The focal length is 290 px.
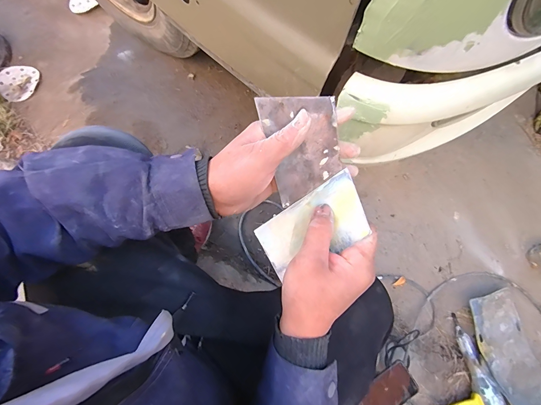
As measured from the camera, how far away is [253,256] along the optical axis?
0.85m

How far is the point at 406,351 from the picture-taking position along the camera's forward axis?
0.75 m

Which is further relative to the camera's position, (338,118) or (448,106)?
(448,106)

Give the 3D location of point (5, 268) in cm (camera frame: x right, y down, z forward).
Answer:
(-25.2, 6.3, 27.3)

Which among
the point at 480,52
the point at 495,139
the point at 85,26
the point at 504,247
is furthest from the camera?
the point at 85,26

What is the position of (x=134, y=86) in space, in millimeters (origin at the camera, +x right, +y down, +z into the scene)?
(-485, -416, 1000)

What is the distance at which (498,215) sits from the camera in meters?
0.89

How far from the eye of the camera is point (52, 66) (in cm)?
102.6

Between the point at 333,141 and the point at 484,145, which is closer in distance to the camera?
the point at 333,141

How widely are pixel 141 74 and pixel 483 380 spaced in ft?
4.53

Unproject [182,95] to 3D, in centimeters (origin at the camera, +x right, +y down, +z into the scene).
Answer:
(-30.7, -37.3, 98.5)

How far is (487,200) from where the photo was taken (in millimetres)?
903

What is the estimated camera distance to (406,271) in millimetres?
858

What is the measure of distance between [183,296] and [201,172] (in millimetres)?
209

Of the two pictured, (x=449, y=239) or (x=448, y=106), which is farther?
(x=449, y=239)

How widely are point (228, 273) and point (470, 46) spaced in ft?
2.33

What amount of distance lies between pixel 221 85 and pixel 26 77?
2.328ft

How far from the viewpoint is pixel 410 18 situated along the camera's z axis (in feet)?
0.83

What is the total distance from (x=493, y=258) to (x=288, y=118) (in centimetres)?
89.6

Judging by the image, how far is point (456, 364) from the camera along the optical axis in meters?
0.77

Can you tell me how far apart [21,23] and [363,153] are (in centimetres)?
139.9

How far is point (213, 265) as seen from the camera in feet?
2.69

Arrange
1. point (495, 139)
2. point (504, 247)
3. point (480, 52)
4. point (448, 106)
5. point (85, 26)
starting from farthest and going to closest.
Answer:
point (85, 26), point (495, 139), point (504, 247), point (448, 106), point (480, 52)
